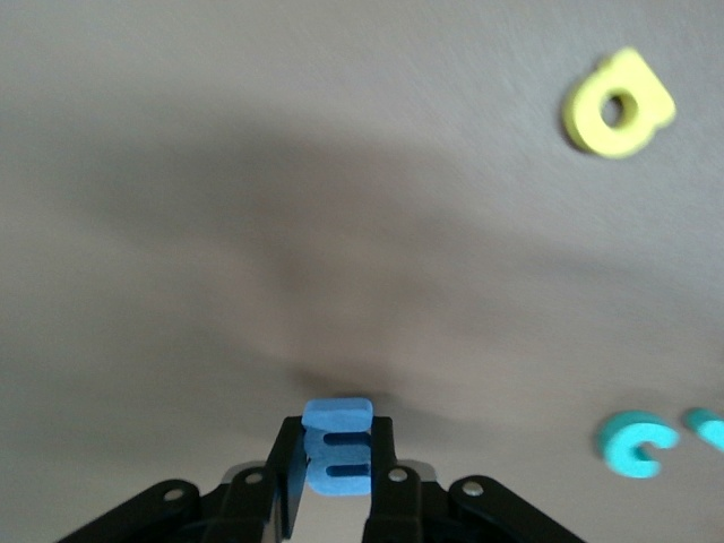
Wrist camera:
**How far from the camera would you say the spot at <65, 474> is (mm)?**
182

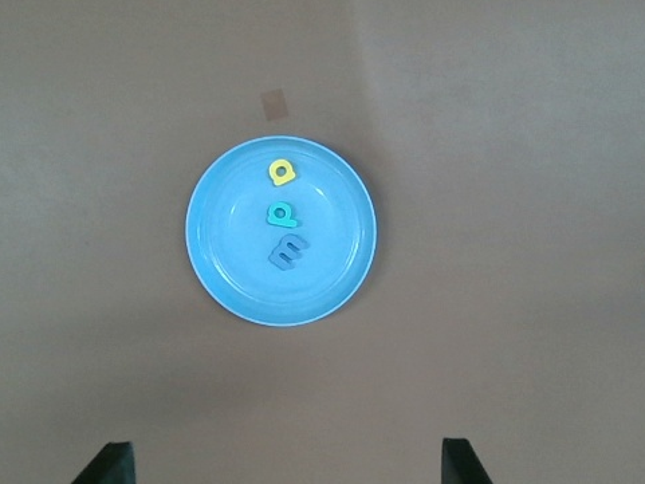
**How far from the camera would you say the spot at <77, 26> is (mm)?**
541

